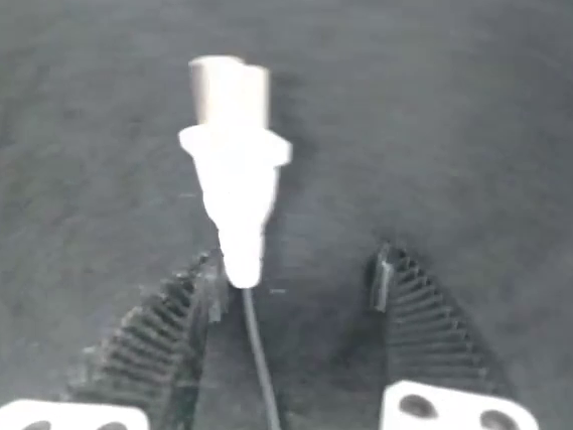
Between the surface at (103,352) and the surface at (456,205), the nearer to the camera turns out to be the surface at (103,352).
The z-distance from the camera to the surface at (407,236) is 0.120 m.
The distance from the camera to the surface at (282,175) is 0.112 m.
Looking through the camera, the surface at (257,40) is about 0.100 m away.
